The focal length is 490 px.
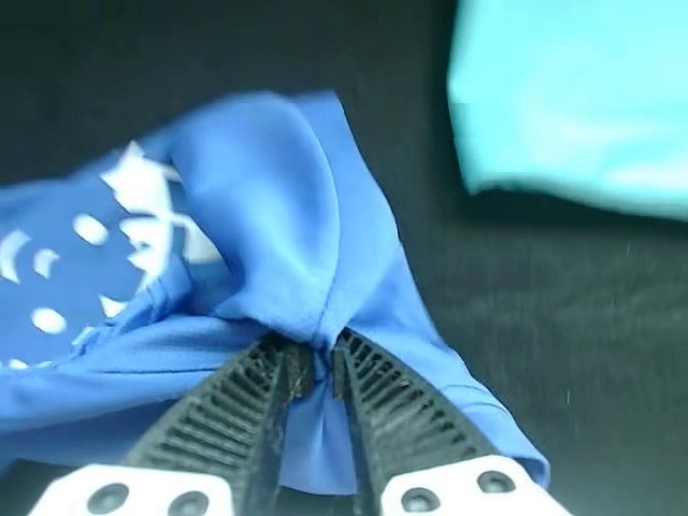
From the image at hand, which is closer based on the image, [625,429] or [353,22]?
[625,429]

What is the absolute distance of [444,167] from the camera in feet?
0.78

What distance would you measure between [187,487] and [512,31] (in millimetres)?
234

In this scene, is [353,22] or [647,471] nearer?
[647,471]

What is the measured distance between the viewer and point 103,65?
25.5 centimetres

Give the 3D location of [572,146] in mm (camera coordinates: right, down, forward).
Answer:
(101, -45, 212)

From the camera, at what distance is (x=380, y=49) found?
254 millimetres

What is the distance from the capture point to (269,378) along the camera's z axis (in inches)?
4.31

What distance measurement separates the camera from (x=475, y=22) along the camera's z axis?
0.764 feet

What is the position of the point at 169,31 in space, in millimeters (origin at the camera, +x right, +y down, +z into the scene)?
(-89, -115, 258)

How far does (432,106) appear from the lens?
246 millimetres

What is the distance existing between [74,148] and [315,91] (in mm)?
124

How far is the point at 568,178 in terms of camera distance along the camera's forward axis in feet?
0.67

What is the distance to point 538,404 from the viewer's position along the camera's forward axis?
21.3 centimetres

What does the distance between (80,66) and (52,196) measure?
0.278ft

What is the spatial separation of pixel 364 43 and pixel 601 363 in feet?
0.63

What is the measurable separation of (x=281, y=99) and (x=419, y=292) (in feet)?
0.39

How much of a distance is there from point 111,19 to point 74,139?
2.72 inches

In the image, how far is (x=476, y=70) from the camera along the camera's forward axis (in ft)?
0.75

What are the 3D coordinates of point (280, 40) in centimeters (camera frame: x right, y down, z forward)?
(-3.0, -11.0, 25.6)
